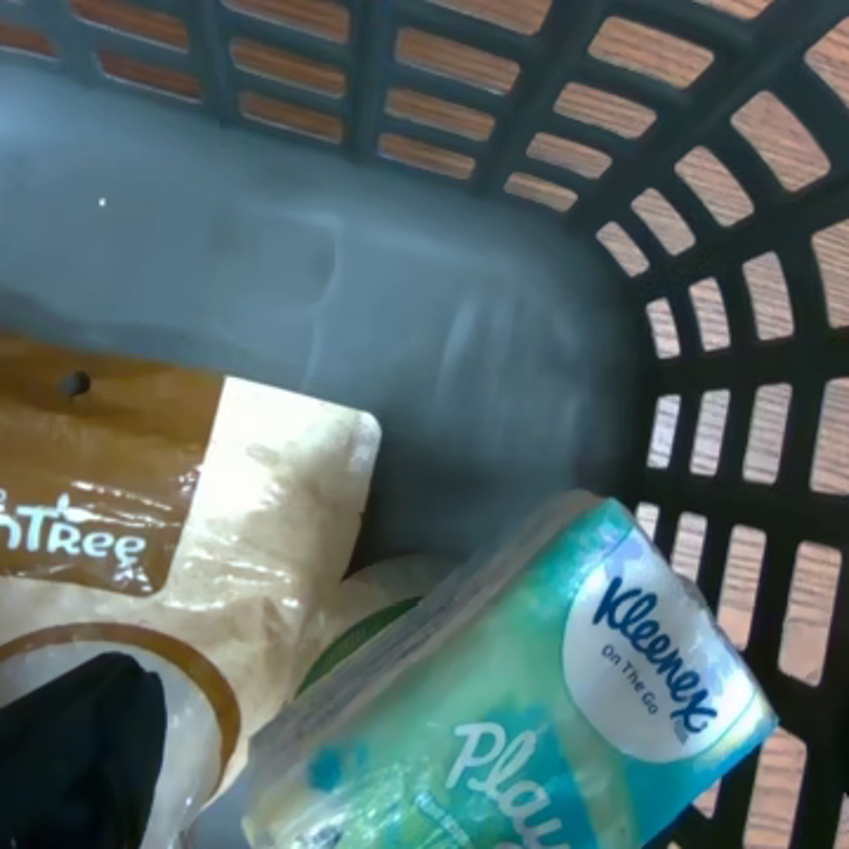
Q: do i go right to grab the crinkled tan paper bag at <15, 520>?
A: No.
Q: What is the remaining forward travel for the fingers to reach the crinkled tan paper bag at <15, 520>, in cm?
A: 8.1 cm.
